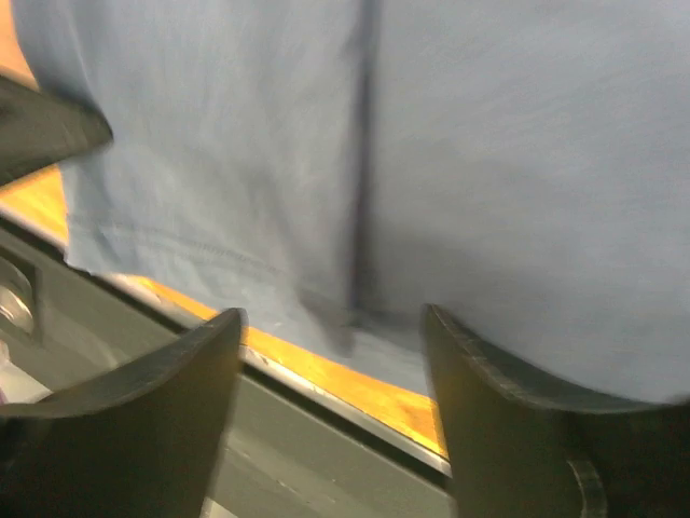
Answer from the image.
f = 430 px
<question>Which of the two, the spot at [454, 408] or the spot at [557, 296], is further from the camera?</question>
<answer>the spot at [557, 296]</answer>
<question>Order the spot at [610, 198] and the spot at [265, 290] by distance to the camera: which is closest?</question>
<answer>the spot at [610, 198]</answer>
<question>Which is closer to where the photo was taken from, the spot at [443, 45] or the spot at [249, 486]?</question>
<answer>the spot at [443, 45]</answer>
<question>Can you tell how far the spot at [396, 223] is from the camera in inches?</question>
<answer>6.0 in</answer>
